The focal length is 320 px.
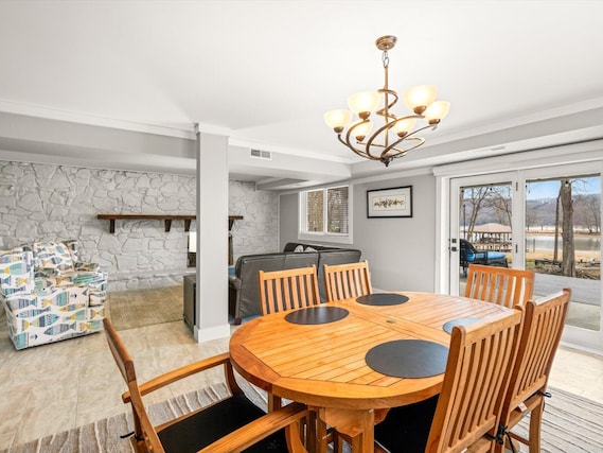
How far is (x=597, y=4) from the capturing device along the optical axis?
1496 mm

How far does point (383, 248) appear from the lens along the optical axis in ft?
16.8

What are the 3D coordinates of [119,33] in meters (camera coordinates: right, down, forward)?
(-1.01, -1.06, 1.73)

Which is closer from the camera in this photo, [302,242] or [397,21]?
[397,21]

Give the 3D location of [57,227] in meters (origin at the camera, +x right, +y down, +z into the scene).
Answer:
(-4.10, 0.02, 5.26)

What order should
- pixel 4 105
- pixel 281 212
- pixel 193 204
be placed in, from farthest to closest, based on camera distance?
pixel 281 212 → pixel 193 204 → pixel 4 105

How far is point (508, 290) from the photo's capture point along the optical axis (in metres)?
2.40

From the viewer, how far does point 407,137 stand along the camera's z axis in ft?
6.71

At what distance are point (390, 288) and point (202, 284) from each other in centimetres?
297

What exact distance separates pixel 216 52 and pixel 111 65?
0.75m

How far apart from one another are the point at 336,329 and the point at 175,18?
1.82 meters

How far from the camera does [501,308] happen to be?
2157 mm

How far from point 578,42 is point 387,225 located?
343cm

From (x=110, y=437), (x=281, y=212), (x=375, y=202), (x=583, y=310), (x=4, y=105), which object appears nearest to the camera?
(x=110, y=437)

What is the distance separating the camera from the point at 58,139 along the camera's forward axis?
115 inches

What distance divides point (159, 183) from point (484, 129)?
17.9 ft

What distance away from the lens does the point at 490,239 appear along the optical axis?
13.1 feet

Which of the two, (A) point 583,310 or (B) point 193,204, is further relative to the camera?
(B) point 193,204

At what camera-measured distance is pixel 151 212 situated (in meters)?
6.06

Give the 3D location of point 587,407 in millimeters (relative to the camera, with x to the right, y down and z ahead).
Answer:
(1968, 1247, 2200)

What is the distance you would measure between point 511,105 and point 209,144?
9.47 feet

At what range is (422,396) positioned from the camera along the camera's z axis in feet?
3.72

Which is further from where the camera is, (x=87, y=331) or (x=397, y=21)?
(x=87, y=331)
